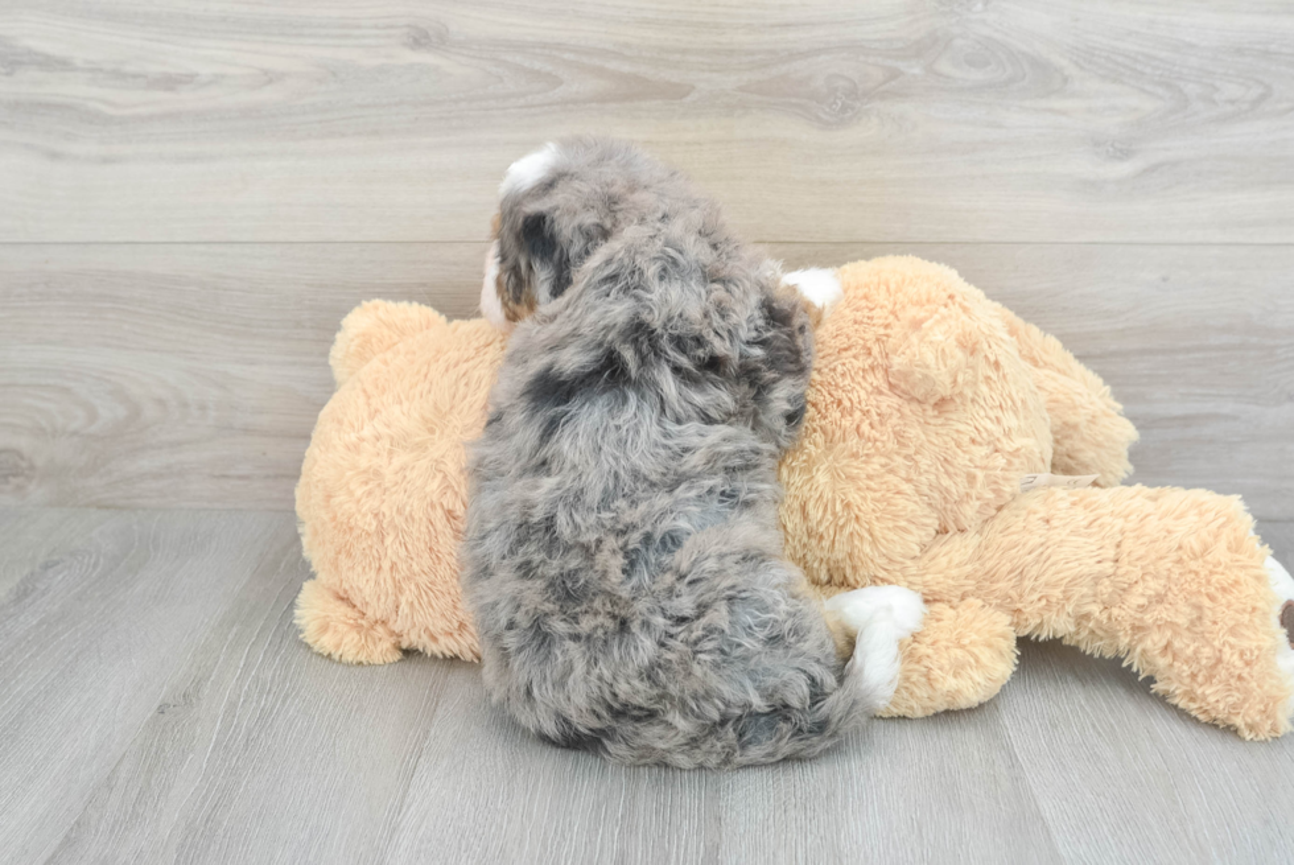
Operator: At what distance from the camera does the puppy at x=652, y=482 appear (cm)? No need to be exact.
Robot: 55 centimeters
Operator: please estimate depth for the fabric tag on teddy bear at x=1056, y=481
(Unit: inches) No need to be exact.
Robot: 25 inches
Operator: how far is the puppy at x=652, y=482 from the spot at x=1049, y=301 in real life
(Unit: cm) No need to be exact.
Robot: 30 centimeters
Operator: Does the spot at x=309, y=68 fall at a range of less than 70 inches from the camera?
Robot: Yes
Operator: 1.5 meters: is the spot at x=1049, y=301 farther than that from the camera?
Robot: No
